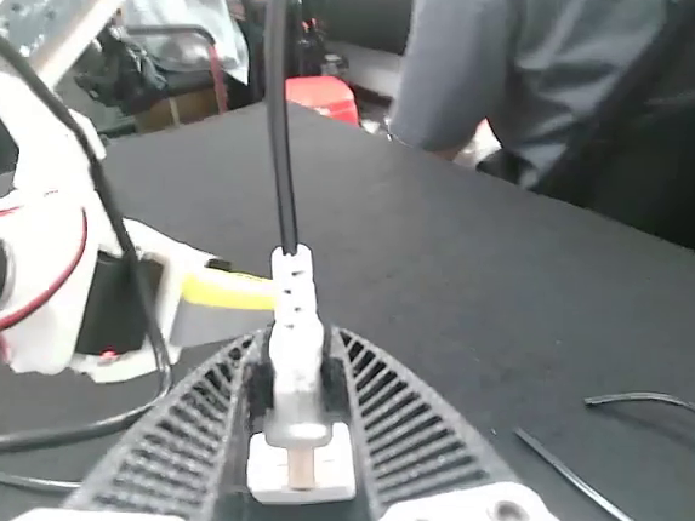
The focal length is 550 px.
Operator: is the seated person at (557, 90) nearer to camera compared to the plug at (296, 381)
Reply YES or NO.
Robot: NO.
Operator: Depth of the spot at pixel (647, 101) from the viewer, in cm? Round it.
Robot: 43 cm.
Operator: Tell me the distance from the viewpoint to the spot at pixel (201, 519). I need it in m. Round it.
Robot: 0.08 m.
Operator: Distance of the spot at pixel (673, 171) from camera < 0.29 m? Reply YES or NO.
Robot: NO.
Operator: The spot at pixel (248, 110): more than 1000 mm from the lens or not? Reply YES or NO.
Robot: NO.
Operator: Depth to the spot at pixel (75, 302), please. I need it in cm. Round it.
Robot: 19 cm.
